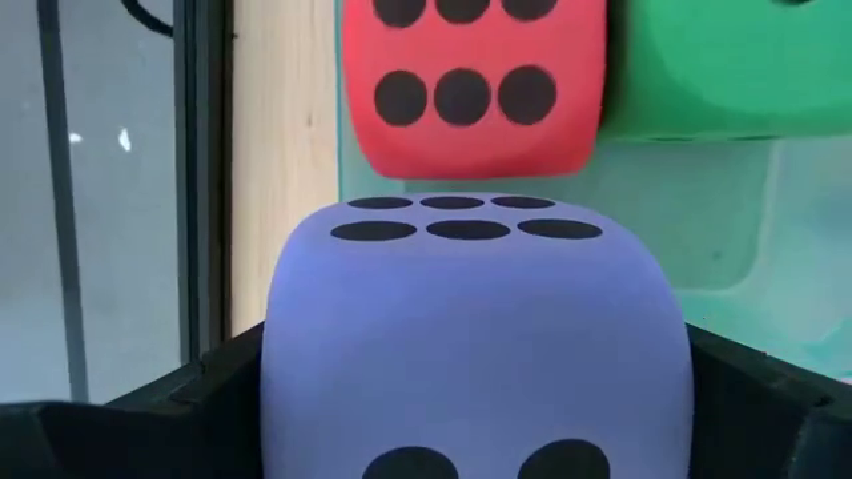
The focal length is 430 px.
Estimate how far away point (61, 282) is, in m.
1.30
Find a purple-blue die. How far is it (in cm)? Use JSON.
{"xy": [473, 334], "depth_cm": 6.2}
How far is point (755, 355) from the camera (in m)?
0.07
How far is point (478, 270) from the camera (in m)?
0.07
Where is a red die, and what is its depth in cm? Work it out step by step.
Pixel: (466, 85)
Endpoints: (346, 89), (602, 89)
Size in the image = 602 - 346 = 256 px
True size ≈ 7.1 cm
Distance = focal length × true size / size in the image = 430 × 7.1 / 256 = 11.9 cm
